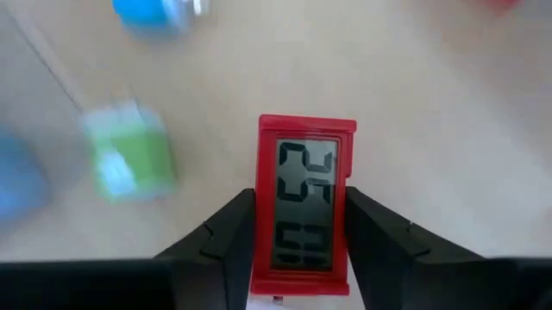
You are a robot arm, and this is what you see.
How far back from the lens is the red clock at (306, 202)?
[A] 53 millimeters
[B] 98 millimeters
[B]
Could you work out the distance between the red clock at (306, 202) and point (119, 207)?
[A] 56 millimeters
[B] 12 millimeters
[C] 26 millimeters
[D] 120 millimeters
[D]
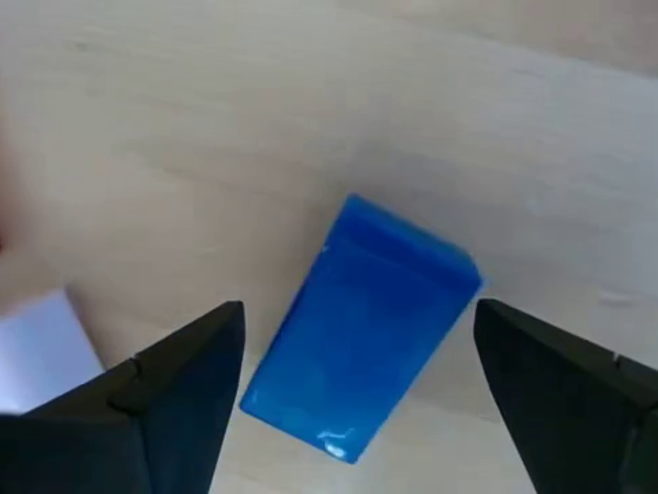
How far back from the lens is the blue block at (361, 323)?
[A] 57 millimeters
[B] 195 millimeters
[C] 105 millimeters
[C]
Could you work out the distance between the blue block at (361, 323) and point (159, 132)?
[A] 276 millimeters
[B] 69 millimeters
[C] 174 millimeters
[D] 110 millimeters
[B]
